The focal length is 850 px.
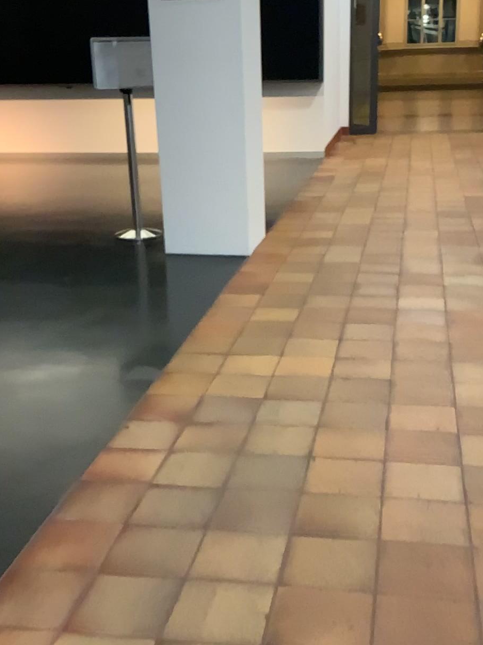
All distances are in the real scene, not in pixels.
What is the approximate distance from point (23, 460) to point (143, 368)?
3.00 ft

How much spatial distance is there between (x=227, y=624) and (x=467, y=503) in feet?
2.94

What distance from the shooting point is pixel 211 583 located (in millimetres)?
2227

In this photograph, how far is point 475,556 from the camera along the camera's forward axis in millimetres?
2298

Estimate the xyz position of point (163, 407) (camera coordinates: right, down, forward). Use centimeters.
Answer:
(-30, 33, 333)

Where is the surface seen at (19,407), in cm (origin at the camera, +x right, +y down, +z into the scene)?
(-87, 34, 338)

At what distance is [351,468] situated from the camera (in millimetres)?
2815

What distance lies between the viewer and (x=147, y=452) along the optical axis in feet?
9.77

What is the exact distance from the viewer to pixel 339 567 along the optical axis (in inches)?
89.5

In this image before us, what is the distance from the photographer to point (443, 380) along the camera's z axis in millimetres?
3510

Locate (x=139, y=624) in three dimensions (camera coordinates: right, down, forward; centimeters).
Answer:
(-25, 74, 208)

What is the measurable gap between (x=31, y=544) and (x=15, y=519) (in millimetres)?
156

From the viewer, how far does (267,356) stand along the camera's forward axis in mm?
3850

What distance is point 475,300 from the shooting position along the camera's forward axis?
14.9 ft

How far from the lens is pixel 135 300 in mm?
4785
